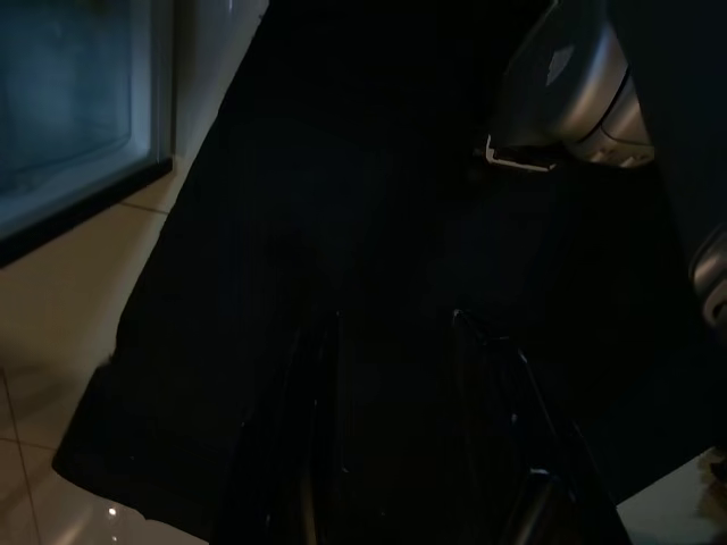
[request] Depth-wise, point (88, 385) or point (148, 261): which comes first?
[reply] point (148, 261)
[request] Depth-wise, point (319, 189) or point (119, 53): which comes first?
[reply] point (119, 53)
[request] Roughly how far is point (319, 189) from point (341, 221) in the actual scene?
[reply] 0.053 m
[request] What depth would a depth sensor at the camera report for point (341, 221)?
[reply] 0.608 m
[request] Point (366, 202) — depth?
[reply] 0.596 m
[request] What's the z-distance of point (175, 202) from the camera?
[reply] 0.602 m
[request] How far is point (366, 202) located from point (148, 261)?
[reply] 0.322 m
